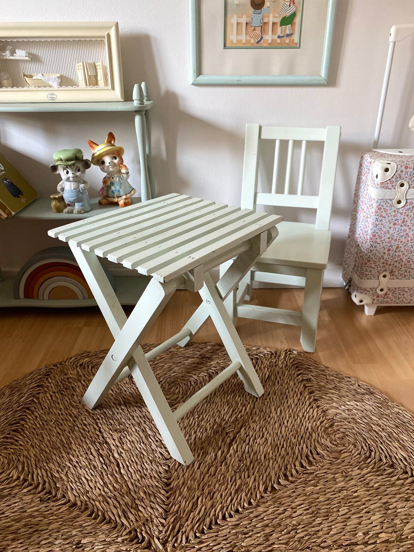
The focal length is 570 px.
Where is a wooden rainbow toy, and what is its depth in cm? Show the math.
Pixel: (51, 277)
Opposite edges: (15, 278), (83, 277)
Size in pixels = √((83 − 15)² + (278 − 277)²) = 68 px
Physical size ≈ 17.4 cm
Depth = focal length × physical size ÷ size in pixels = 570 × 17.4 ÷ 68 = 145.9 cm
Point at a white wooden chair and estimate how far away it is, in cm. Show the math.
Pixel: (292, 237)
Opposite edges: (293, 129), (303, 349)
Size in pixels = √((303 − 293)² + (349 − 129)²) = 220 px
Physical size ≈ 52.5 cm
Depth = focal length × physical size ÷ size in pixels = 570 × 52.5 ÷ 220 = 136.0 cm
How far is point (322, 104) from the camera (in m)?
1.436
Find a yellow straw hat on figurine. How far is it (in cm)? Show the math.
Pixel: (104, 148)
Opposite edges: (92, 153), (120, 145)
Size in pixels = √((120 − 92)² + (153 − 145)²) = 29 px
Physical size ≈ 6.7 cm
Depth = focal length × physical size ÷ size in pixels = 570 × 6.7 ÷ 29 = 131.7 cm
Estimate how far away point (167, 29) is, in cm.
136.9
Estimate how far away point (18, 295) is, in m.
1.470
